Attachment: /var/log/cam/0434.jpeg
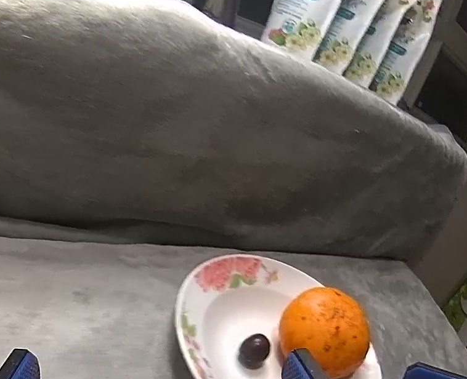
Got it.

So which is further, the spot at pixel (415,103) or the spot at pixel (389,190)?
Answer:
The spot at pixel (415,103).
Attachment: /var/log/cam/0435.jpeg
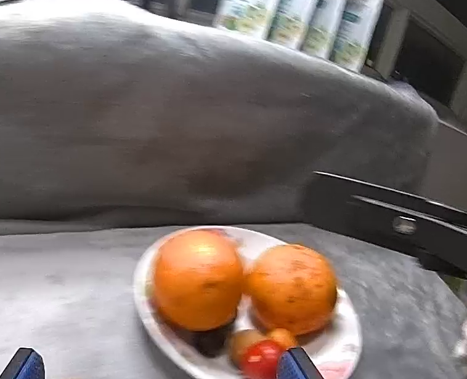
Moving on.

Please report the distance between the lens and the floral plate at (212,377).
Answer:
20.4 cm.
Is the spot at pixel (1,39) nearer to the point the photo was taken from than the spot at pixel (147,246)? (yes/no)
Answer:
Yes.
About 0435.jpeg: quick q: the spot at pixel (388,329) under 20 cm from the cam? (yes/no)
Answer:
No.
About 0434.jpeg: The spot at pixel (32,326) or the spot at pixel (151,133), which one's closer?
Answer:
The spot at pixel (32,326).
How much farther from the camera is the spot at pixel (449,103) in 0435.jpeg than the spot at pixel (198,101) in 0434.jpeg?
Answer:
151.3 cm.
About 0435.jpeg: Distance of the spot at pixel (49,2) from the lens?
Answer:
25.3 cm.
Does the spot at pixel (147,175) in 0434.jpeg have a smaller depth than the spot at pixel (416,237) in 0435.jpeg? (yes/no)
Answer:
No.
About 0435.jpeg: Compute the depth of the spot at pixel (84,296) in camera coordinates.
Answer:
25.9 cm.
